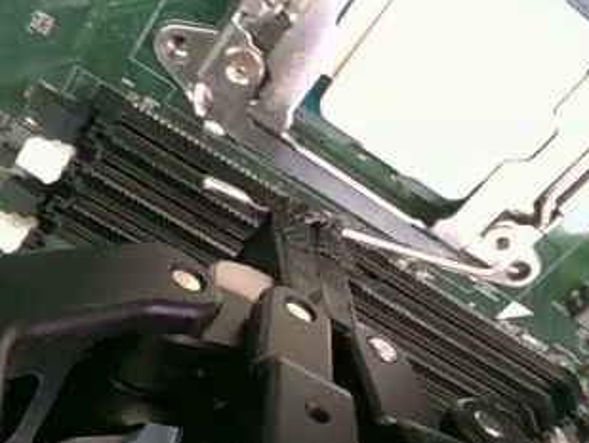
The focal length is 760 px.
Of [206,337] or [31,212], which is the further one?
[31,212]

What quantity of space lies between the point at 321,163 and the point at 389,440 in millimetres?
76

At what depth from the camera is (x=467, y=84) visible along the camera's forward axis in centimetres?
15.2

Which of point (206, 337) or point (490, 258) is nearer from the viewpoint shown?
point (206, 337)

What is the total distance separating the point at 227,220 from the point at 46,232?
0.132 ft

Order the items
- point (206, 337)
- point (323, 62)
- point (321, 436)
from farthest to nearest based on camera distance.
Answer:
1. point (323, 62)
2. point (206, 337)
3. point (321, 436)

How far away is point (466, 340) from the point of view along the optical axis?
19.2 cm

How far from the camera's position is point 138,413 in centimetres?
10.5

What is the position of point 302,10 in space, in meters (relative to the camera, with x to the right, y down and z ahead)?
(0.001, -0.039, 0.146)

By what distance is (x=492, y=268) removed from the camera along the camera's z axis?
0.585 ft

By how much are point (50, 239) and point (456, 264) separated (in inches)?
3.73

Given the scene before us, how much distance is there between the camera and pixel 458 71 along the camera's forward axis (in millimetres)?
150

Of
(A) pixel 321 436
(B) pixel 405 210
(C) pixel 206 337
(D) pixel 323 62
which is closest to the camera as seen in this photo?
(A) pixel 321 436

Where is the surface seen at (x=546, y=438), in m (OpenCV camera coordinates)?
(0.064, 0.056, 0.194)

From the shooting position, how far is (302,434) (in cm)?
8.5

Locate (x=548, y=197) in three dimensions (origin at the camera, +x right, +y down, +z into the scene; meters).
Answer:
(0.054, -0.005, 0.168)

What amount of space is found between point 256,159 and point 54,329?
8.7 centimetres

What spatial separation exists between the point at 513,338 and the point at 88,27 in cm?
12.5

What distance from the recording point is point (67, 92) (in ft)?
0.53

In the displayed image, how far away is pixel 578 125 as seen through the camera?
0.16m

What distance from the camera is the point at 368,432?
10.5 cm

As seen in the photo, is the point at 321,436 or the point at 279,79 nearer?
the point at 321,436

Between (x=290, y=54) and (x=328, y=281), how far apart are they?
0.04 m
